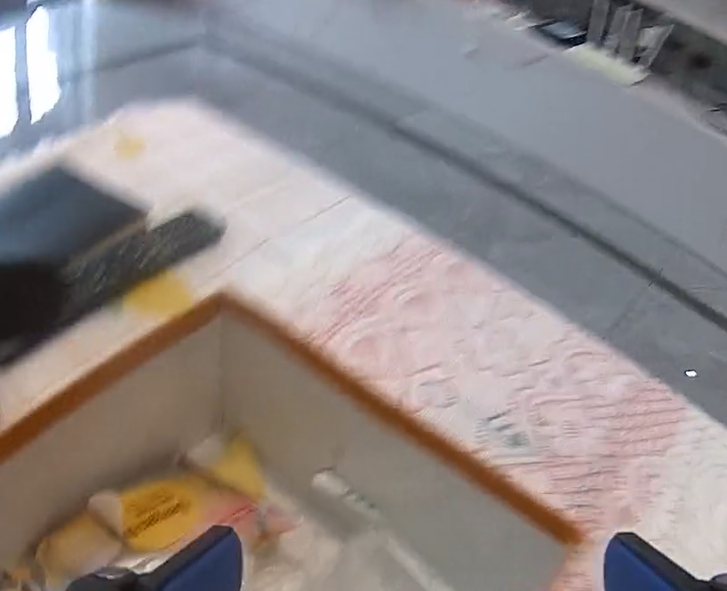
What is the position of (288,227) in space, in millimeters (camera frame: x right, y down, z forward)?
(-64, -58, 568)

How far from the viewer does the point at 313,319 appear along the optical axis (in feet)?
1.581

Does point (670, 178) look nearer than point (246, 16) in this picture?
Yes

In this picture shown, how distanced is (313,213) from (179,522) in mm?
350

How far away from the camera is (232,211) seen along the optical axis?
1.880 ft

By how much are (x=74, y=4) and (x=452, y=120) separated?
1.617 meters

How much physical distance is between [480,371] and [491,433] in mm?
57

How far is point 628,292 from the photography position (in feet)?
4.357

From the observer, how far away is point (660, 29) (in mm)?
1515

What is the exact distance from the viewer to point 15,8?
86.24 inches

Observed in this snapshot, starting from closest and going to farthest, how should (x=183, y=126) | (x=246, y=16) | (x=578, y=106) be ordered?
(x=183, y=126) < (x=578, y=106) < (x=246, y=16)

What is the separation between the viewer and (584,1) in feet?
5.407

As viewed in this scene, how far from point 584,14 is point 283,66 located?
0.887 metres

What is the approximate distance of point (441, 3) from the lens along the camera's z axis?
169.1cm

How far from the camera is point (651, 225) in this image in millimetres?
1548

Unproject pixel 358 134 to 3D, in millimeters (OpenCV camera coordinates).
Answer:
(-17, -407, 1652)

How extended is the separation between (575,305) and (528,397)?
862 millimetres

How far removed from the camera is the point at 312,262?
0.533 meters

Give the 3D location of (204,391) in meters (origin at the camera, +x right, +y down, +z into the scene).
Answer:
(-0.086, 0.050, 0.349)

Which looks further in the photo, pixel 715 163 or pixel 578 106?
pixel 578 106

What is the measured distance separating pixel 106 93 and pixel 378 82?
783 mm

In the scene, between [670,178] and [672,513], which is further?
[670,178]

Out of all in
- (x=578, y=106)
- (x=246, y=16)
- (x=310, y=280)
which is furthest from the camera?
(x=246, y=16)
